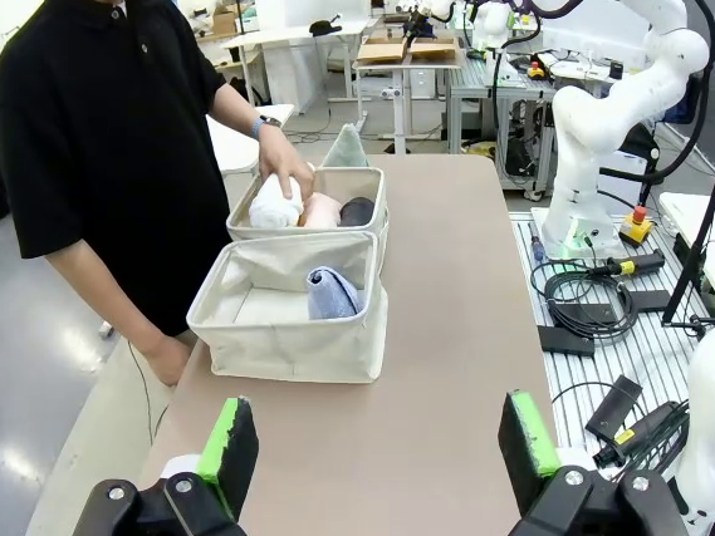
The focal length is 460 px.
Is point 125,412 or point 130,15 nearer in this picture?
point 130,15

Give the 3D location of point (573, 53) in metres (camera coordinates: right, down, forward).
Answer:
(1.283, -1.300, 2.306)

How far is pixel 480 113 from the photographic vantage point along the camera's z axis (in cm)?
309.7

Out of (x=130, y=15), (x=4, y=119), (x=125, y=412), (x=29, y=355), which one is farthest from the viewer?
(x=29, y=355)

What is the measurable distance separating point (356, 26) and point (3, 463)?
3.67m

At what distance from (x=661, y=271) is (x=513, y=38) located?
79.11 inches

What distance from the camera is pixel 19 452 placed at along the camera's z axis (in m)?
1.53

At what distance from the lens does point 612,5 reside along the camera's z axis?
201.8 centimetres

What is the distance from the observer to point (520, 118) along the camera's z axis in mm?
2686

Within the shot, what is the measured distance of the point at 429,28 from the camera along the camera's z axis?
89.49 inches

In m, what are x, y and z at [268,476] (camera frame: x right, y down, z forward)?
(-0.123, 0.284, 0.569)

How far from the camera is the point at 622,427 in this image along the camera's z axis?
693mm

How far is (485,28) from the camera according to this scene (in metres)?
2.09

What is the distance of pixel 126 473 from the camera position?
4.819ft

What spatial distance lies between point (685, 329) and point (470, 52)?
2.29m

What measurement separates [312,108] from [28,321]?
336.9cm

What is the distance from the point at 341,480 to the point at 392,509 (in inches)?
3.15

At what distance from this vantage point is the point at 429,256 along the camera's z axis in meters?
0.91

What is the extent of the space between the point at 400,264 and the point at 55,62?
0.71 metres

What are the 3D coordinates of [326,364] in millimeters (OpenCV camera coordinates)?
(-47, 144, 666)

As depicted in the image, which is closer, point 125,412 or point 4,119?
point 4,119

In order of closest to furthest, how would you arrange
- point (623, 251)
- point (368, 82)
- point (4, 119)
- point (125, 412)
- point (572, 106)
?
point (4, 119) < point (572, 106) < point (623, 251) < point (125, 412) < point (368, 82)
